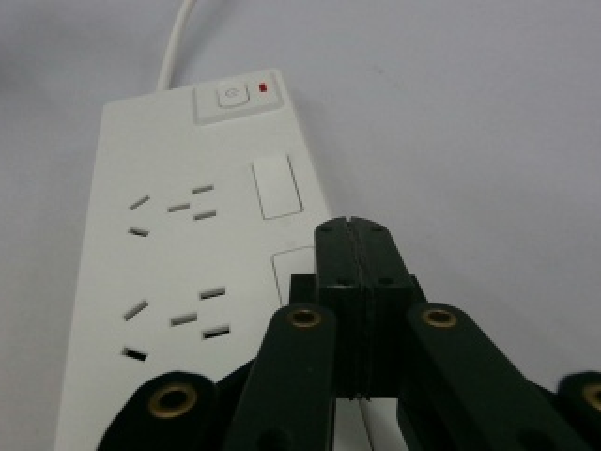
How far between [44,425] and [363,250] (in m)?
0.12

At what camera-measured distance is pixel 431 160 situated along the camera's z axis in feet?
0.59

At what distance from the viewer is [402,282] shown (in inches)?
2.88

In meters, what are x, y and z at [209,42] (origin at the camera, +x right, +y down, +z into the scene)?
(-0.058, -0.118, 0.263)

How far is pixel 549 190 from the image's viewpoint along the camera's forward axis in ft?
0.53

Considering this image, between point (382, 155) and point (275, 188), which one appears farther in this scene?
point (382, 155)

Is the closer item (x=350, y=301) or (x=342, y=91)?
(x=350, y=301)

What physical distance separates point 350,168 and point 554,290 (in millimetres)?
92

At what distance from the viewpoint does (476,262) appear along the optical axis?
14.6cm

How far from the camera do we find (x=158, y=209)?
0.14 metres

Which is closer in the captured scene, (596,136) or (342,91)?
(596,136)

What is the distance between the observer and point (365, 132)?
194 millimetres

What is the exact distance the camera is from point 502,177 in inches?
6.64

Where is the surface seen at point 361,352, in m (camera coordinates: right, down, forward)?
(0.011, 0.023, 0.073)

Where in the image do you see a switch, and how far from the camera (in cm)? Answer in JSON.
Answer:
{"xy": [231, 96], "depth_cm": 17.7}

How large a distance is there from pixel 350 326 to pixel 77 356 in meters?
0.08

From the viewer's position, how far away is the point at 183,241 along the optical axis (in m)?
0.14

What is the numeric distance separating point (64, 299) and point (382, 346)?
132 mm
